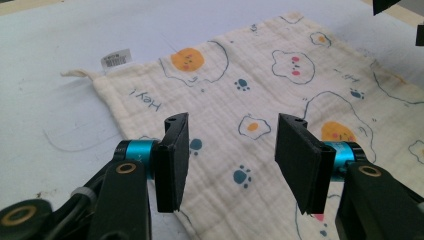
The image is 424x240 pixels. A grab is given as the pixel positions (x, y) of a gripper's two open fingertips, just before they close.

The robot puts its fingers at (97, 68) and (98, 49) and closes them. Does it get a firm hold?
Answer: No

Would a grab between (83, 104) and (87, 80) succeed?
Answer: No

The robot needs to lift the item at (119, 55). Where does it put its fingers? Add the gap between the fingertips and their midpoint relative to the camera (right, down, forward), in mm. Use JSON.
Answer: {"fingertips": [[119, 48], [119, 66]], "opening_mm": 30, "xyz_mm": [-99, -67, 230]}

